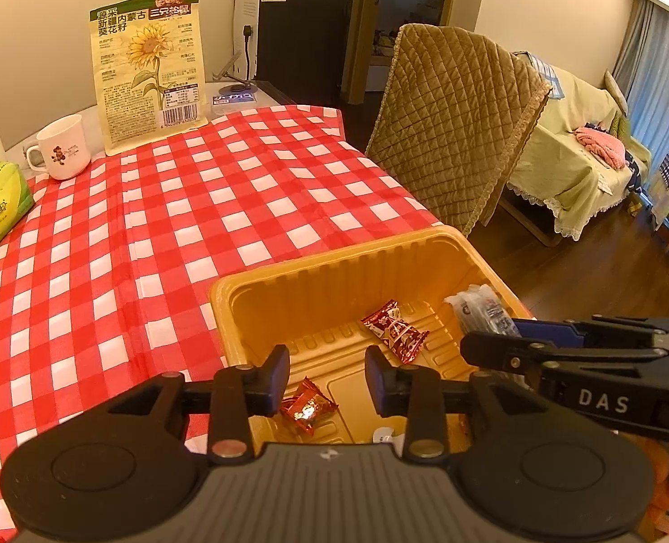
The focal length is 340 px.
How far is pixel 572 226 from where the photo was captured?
143.5 centimetres

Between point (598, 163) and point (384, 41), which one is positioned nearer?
point (598, 163)

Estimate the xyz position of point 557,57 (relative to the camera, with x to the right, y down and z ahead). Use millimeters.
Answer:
(1680, -1598, 1716)

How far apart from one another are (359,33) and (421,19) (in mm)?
1748

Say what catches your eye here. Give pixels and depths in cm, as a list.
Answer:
- ribbed yellow plastic tray [319, 274]: 24.8 cm
- small red foil candy [306, 407]: 21.1 cm

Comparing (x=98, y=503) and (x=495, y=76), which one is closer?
(x=98, y=503)

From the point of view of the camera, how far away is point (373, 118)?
2.50m

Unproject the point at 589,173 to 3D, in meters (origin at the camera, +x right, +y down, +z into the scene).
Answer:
(1.264, -0.482, 1.253)

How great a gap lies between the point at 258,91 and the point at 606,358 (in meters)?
0.77

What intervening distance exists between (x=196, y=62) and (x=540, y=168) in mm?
1741

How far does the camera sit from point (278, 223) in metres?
0.37

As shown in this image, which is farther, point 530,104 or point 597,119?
point 597,119

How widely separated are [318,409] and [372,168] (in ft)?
1.20

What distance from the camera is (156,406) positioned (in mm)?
71

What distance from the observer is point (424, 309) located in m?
0.31

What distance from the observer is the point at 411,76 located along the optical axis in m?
0.77

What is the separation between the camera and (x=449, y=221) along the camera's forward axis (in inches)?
33.59

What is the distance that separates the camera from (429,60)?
71.1 centimetres
